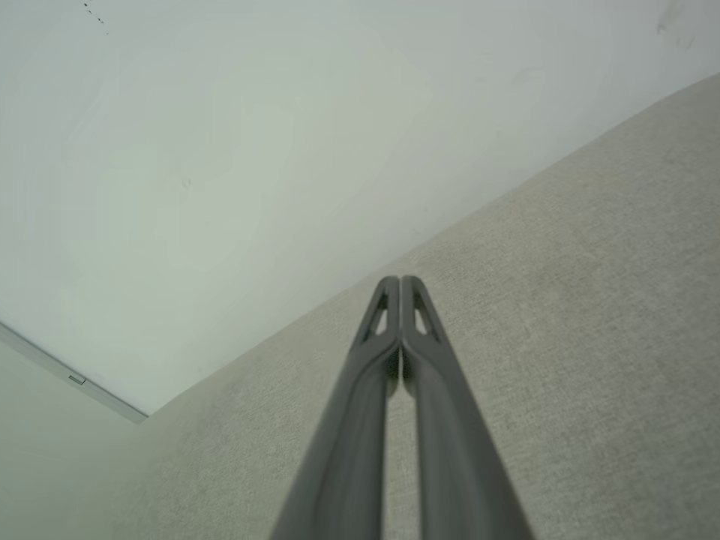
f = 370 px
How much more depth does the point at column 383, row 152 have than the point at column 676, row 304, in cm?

Close to 41.5 cm.

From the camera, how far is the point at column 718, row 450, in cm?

Around 13.4 cm.

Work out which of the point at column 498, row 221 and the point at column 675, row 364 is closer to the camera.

The point at column 675, row 364 is closest.

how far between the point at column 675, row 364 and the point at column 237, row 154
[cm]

Roughly 63.9 cm in a straight line.

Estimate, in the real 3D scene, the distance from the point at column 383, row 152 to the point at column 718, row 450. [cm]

Around 54.8 cm, point to point.

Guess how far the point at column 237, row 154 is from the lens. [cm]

Estimated at 63.5 cm.

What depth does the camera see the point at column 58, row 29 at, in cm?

I'd say 57.3 cm.

